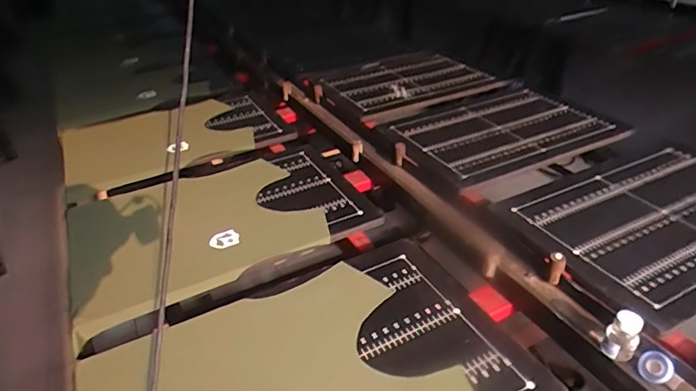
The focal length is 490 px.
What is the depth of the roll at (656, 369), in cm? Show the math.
Endpoints: (636, 367), (674, 367)
Real span ≈ 5.2 cm
Span in pixels = 674 − 636 = 38 px
Distance = focal length × real span / span in pixels = 490 × 5.2 / 38 = 67.1 cm
